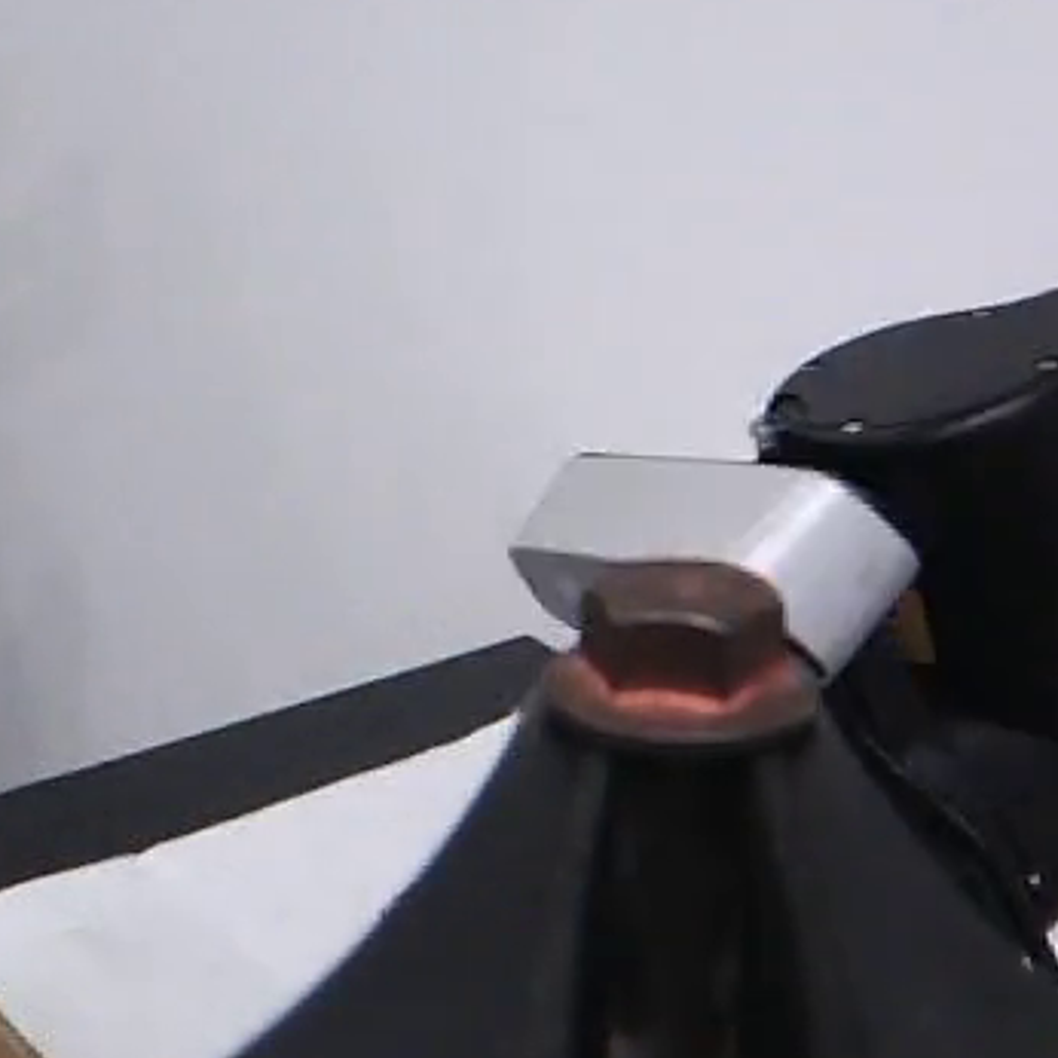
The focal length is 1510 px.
What's the actual width across the dark bolt seen at x=665, y=625?
=> 1.4 cm
What's the depth of the dark bolt seen at x=665, y=625 in this frame?
(A) 17.3 cm
(B) 10.7 cm
(C) 28.1 cm
(D) 45.5 cm
=> (B)
